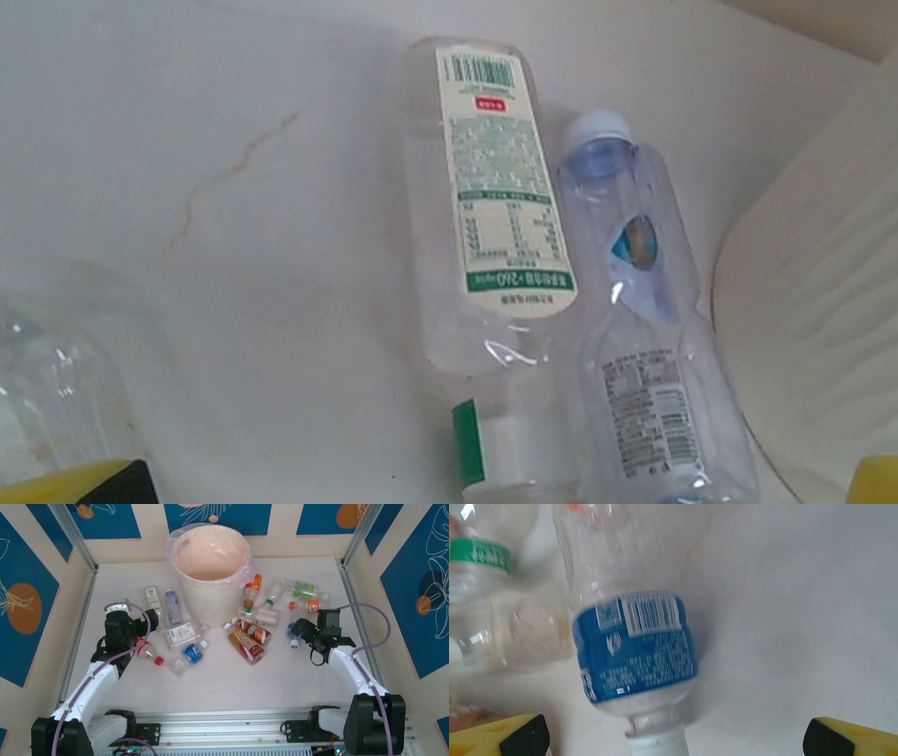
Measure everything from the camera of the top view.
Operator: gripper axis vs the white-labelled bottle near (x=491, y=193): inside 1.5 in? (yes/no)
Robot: yes
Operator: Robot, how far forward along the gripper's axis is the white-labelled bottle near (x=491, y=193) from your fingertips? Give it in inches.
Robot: 6.2 in
